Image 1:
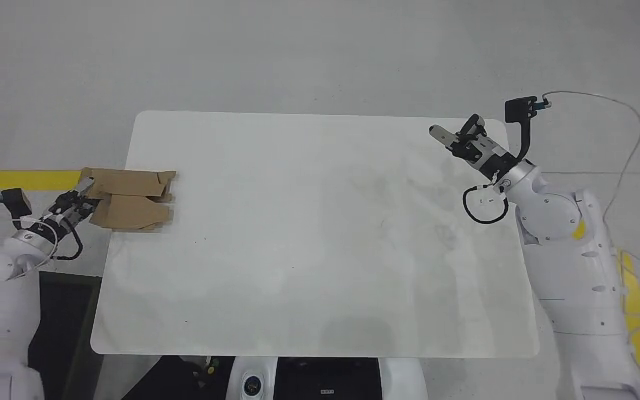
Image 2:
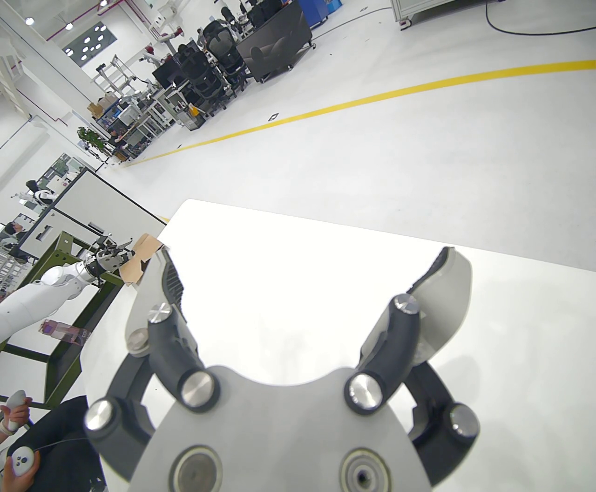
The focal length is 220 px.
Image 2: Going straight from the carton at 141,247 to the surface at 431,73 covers 2.091 m.
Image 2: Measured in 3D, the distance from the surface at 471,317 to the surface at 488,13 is 2.797 m.
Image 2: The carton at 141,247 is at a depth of 0.712 m.
